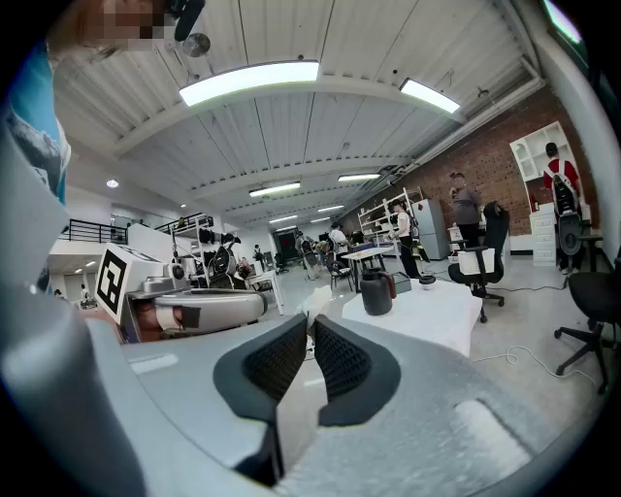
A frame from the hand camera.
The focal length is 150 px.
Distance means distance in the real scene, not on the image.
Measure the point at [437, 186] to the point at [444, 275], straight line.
7 feet
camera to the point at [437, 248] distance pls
9 feet
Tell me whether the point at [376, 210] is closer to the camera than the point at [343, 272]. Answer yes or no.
no
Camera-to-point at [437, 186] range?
9 feet
